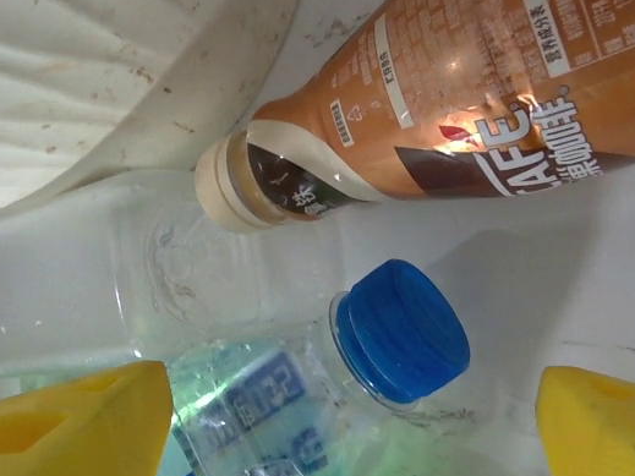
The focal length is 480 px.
Prompt: Which one, the brown bottle at pixel (565, 48) or the blue-labelled bottle at pixel (283, 411), is not the rightmost of the two?
Response: The blue-labelled bottle.

Prompt: Leave the rightmost of the two items and take the other. Which one gets taken, the blue-labelled bottle at pixel (283, 411) or the brown bottle at pixel (565, 48)?
Response: The blue-labelled bottle.

Prompt: Scanning this photo from bottom to top, which of the blue-labelled bottle at pixel (283, 411) or the brown bottle at pixel (565, 48) do you reach last?
Response: The brown bottle.

